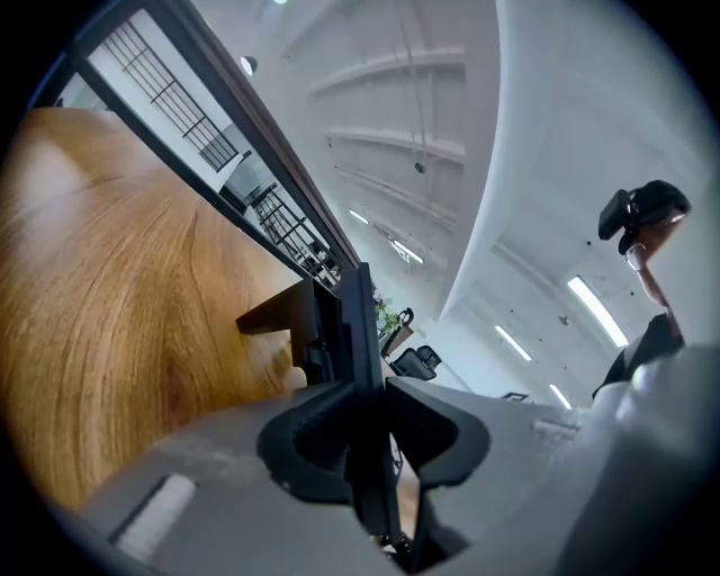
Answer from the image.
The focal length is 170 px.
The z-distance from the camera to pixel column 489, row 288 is 3.48 meters.
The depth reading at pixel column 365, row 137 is 3.03 meters.
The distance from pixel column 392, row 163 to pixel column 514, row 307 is 4.24 meters.
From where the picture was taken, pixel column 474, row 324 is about 4.33 meters away.
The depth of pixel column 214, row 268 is 0.17 meters.
